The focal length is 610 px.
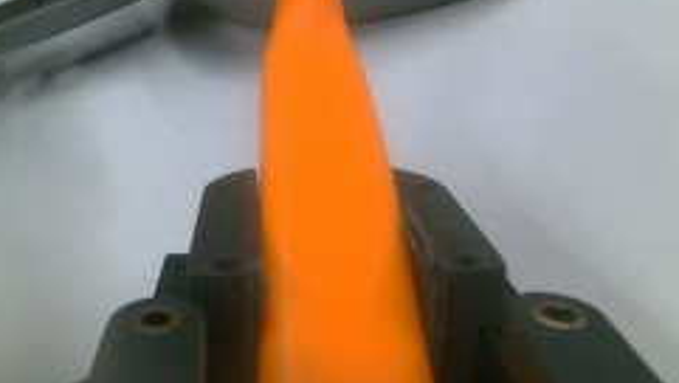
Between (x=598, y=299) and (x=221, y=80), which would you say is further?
(x=221, y=80)

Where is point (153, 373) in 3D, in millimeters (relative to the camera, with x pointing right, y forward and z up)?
(-19, 59, -18)

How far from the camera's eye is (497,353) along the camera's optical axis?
0.074 metres

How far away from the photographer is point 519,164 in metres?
0.184

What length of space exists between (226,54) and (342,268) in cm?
20.4

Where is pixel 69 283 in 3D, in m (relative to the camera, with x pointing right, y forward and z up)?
(-0.086, 0.185, -0.029)

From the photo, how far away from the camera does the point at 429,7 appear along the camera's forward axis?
255 millimetres

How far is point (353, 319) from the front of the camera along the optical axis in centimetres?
7.7

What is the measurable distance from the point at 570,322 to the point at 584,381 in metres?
0.012

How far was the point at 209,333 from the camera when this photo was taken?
0.074 meters

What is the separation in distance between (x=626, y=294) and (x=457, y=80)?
97 mm

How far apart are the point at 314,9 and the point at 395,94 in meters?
0.119

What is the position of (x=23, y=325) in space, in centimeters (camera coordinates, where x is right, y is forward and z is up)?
(-9.7, 17.7, -4.1)

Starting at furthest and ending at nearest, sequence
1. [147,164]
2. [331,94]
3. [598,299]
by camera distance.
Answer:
[147,164] → [598,299] → [331,94]

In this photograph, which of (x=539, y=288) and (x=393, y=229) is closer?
(x=393, y=229)

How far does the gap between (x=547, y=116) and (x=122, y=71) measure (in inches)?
7.33

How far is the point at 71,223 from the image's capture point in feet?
0.677

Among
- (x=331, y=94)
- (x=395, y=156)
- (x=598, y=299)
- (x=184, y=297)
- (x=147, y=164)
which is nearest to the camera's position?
(x=184, y=297)

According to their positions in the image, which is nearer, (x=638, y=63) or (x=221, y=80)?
(x=638, y=63)

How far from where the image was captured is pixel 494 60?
222 mm

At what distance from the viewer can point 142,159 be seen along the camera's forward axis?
224mm

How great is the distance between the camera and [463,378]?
0.080m

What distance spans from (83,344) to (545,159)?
0.142 meters
